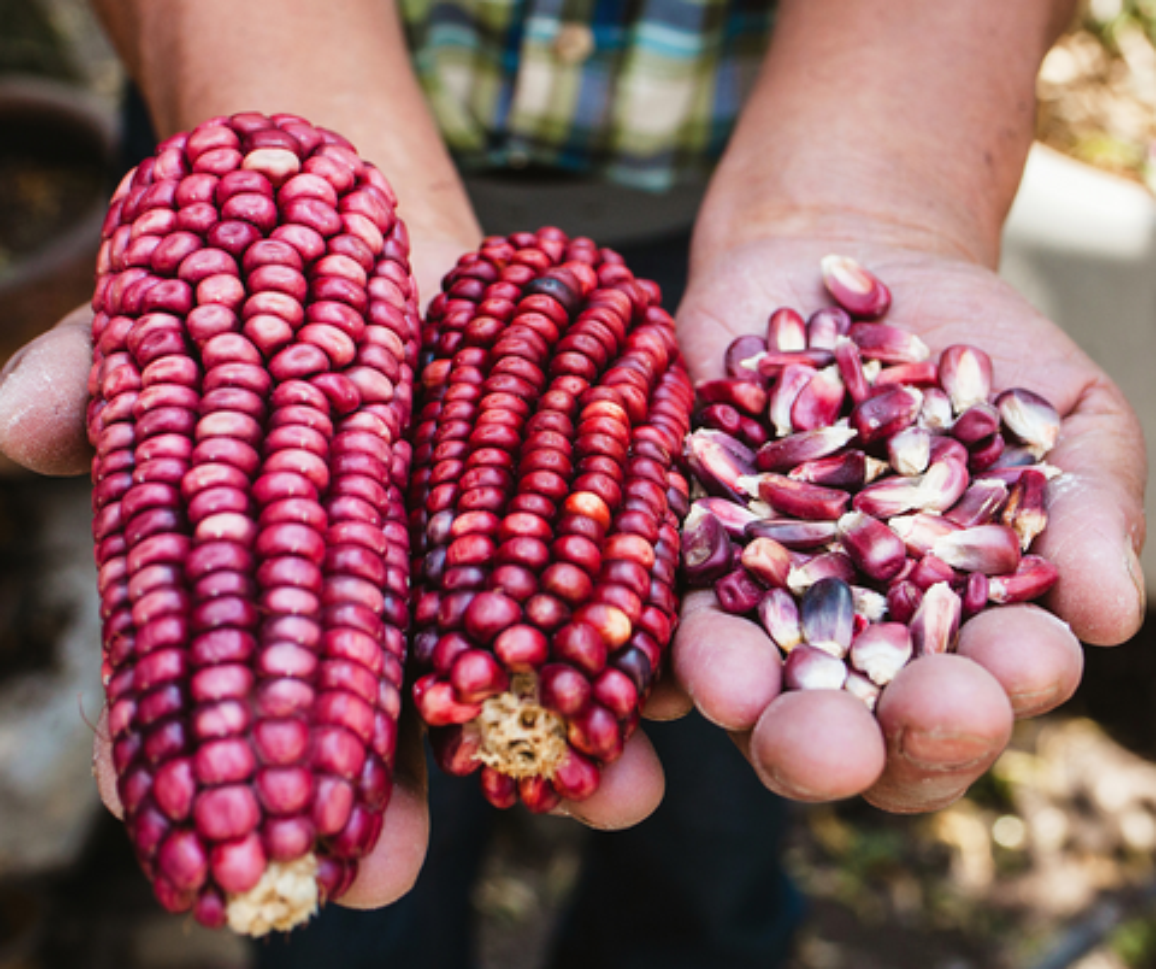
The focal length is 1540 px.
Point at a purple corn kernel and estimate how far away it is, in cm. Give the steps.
Location: (803, 447)
Edges: (755, 464), (853, 432)
Size in the image = sqrt((853 - 755)**2 + (464 - 432)**2) = 103 px
Real size ~ 1.6 cm
Distance from the camera = focal length * real size / size in the image = 1540 * 1.6 / 103 = 23.9 cm
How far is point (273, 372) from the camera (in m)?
0.211
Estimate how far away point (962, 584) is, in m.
0.222
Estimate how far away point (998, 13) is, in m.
0.292
